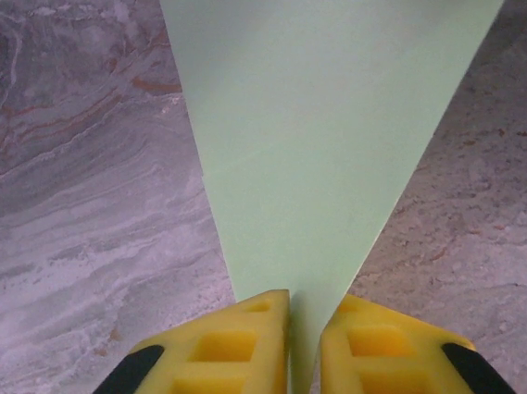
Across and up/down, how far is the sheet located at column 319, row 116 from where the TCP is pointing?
5 millimetres to the right, 40 millimetres up

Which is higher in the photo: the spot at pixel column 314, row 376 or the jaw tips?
the jaw tips

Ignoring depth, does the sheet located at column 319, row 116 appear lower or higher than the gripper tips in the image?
higher

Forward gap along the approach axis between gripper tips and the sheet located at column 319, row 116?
37 millimetres

